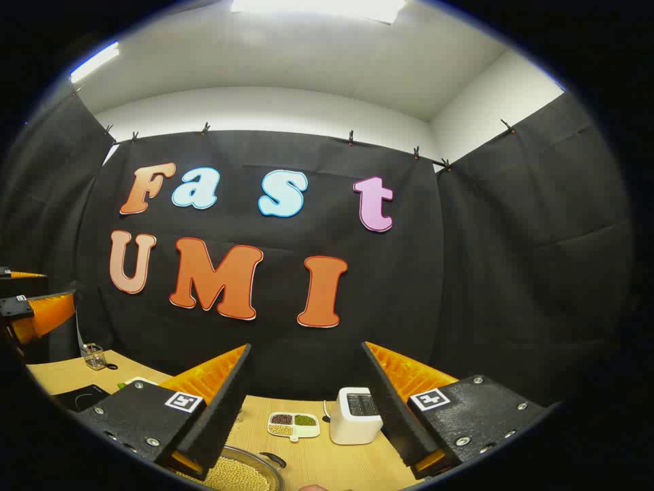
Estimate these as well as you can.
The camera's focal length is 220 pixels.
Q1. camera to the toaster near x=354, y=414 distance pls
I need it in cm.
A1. about 38.4 centimetres

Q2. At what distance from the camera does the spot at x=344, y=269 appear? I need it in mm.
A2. about 776 millimetres

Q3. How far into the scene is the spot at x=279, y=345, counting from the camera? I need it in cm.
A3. about 68.0 centimetres

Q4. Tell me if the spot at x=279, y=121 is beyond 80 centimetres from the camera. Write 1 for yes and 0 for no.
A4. 1

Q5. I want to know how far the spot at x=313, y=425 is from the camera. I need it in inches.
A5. about 18.9 inches

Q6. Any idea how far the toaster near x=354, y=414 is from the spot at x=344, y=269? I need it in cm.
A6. about 53.1 centimetres

